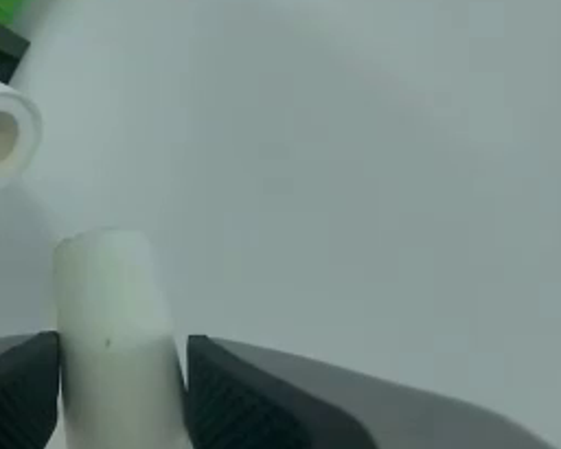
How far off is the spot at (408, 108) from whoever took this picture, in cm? Approx. 32.4 centimetres.
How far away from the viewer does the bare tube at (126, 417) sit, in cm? Approx. 9.4 centimetres.
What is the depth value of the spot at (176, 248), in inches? Approx. 11.4 inches.
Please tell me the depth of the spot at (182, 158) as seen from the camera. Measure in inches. Approx. 10.9 inches.
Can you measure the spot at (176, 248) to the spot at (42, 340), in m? Approx. 0.205 metres.
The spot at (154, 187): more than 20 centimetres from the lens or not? Yes.
